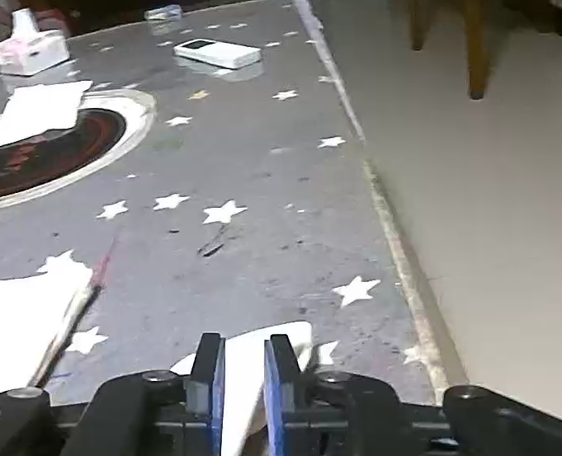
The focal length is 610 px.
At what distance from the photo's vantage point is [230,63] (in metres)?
0.745

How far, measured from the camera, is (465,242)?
4.984ft

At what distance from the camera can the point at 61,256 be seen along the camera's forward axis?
0.423m

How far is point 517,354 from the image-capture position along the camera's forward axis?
1.157 m

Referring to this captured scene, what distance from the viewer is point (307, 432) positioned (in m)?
0.092

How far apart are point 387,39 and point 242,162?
2.861 metres

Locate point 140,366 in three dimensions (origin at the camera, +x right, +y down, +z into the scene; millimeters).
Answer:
(-73, 74, 314)

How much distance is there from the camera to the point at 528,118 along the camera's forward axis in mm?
2094

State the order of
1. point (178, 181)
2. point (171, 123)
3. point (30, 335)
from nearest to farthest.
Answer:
1. point (30, 335)
2. point (178, 181)
3. point (171, 123)

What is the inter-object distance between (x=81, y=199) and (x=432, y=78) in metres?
2.287

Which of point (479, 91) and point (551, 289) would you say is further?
point (479, 91)

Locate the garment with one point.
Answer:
[239, 396]

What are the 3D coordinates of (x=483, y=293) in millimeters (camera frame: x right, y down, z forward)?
(461, 152, 1340)

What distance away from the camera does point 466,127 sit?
2100 mm

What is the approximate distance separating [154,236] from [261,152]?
0.136 metres

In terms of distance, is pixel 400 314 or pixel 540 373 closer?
pixel 400 314

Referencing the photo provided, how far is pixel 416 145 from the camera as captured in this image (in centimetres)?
203.5

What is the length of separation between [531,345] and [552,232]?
436mm
